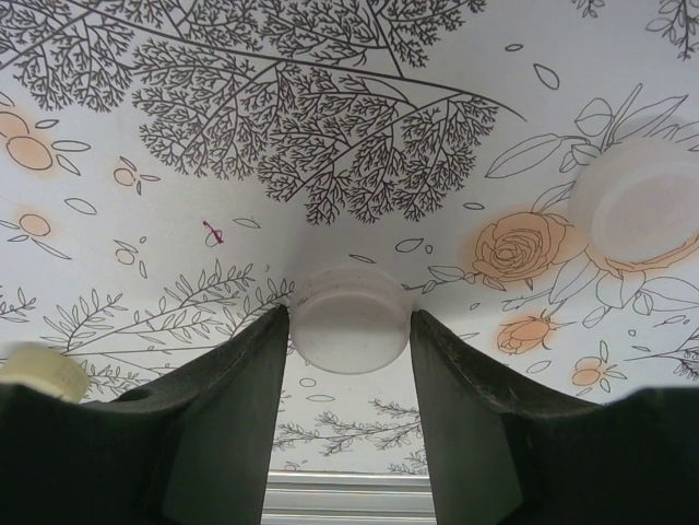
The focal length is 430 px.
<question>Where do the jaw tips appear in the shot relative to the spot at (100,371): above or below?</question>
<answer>Above</answer>
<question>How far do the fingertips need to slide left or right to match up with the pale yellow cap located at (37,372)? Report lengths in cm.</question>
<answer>Left: 11.4 cm</answer>
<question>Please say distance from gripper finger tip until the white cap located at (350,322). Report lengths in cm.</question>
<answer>1.4 cm</answer>
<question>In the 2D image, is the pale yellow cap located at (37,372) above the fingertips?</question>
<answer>No</answer>
